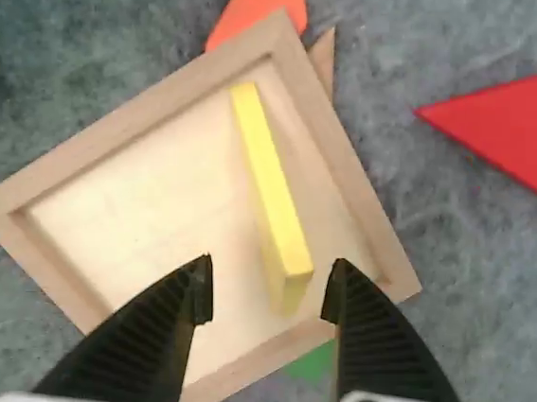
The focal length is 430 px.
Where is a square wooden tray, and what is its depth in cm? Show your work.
Pixel: (141, 194)
Opposite edges: (67, 314), (352, 148)
Size in pixels = √((352 − 67)² + (314 − 148)²) = 330 px
Actual size ≈ 12.7 cm
Depth = focal length × actual size / size in pixels = 430 × 12.7 / 330 = 16.5 cm
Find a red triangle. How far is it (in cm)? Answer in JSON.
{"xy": [495, 120], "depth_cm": 17.0}
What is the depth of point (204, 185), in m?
0.16
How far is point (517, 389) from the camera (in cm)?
22.6
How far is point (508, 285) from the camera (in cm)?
20.3
